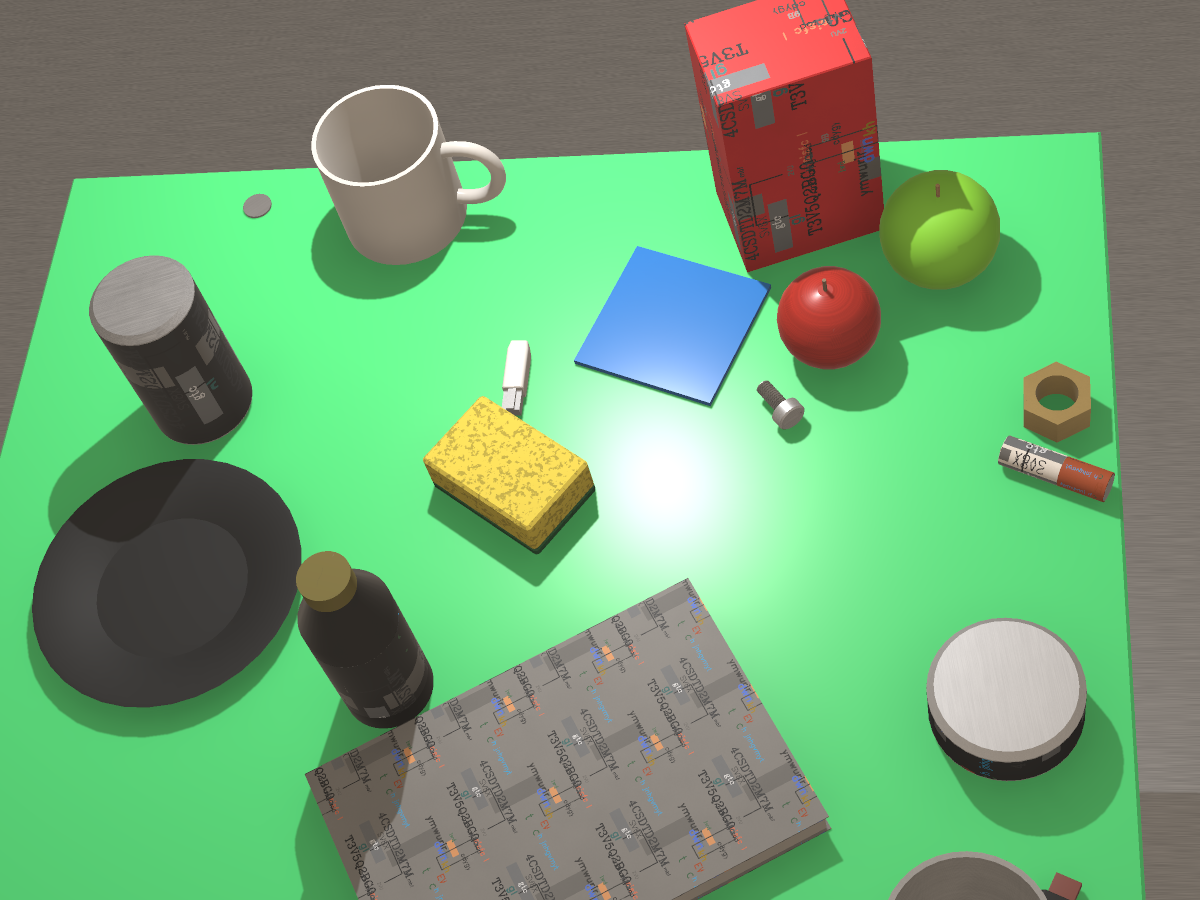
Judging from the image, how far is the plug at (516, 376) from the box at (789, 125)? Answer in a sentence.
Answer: My estimate is 0.8 feet.
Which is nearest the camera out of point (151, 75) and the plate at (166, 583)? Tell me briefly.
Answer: The plate at (166, 583).
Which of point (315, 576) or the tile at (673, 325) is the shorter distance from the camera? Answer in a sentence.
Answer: Point (315, 576) is the nearer one.
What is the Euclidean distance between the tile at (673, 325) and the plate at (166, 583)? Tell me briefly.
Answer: 1.2 feet or so.
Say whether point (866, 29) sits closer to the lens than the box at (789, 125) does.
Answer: nope
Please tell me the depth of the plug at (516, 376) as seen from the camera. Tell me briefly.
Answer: Maybe 4.3 feet.
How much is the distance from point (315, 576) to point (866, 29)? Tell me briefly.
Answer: ~5.4 feet
